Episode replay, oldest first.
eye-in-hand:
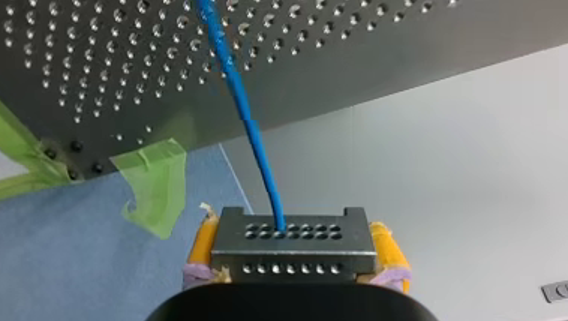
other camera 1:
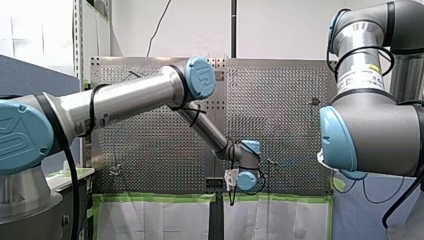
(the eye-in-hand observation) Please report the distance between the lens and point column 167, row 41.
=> 13.6 inches or so.
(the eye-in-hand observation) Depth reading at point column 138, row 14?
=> Its depth is about 13.0 inches.
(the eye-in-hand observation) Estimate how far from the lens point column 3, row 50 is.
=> Depth: 13.8 inches.
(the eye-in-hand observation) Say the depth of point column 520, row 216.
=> About 19.9 inches.
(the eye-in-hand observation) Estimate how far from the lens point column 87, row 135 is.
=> About 16.2 inches.
